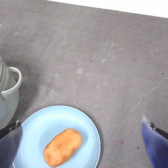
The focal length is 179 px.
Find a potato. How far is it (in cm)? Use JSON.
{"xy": [62, 147], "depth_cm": 37.4}
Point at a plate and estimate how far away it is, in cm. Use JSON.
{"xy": [36, 131], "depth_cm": 44.4}
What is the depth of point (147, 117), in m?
0.473
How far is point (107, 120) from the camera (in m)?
0.468
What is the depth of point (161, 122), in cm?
46.6
